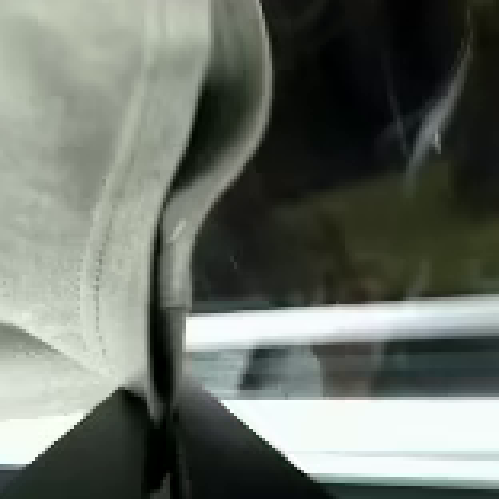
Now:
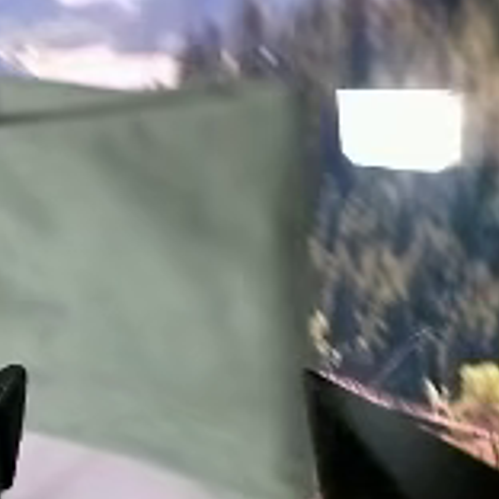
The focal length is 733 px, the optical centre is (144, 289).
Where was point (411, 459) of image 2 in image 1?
on the gripper
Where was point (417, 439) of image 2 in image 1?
on the gripper
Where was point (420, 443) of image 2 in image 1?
on the gripper
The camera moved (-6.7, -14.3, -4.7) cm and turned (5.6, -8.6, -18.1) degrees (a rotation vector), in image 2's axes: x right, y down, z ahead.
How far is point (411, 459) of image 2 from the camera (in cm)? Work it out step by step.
Match in image 1: it moves with the camera, so can't triangulate
Depth by eye ≈ 11.7 cm
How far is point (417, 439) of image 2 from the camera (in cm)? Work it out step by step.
Match in image 1: it moves with the camera, so can't triangulate
Depth by eye ≈ 12.5 cm
